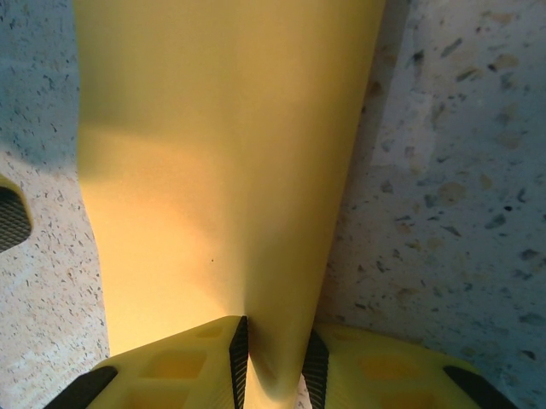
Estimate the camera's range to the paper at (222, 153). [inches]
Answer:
3.3 in.
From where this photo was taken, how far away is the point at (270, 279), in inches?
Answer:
3.4 in.
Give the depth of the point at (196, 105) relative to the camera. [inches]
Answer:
3.2 in.
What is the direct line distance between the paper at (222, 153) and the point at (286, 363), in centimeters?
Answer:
5.9 cm.
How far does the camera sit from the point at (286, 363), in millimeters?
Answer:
90 mm.
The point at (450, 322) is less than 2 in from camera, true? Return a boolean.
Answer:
False
